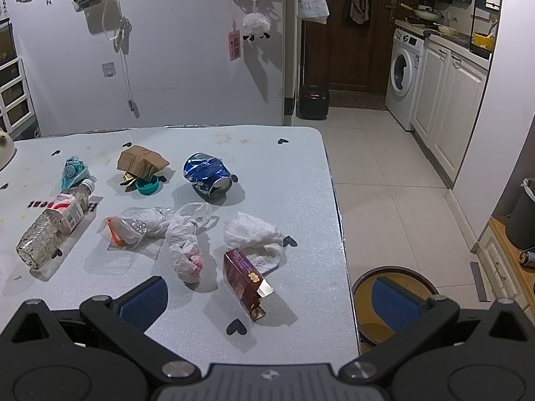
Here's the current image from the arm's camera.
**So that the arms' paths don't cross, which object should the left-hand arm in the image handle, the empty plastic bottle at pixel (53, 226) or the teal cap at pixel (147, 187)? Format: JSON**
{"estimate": "the empty plastic bottle"}

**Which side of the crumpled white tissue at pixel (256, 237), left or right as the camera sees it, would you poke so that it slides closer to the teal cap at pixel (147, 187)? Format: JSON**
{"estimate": "right"}

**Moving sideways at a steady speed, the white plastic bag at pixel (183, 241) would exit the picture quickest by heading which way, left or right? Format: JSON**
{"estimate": "left"}

